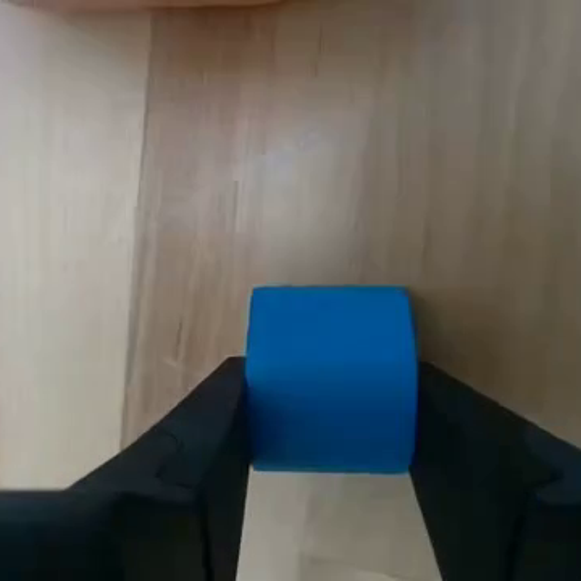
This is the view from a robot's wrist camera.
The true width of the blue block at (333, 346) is 1 inch.
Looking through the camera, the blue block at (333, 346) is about 4 inches away.
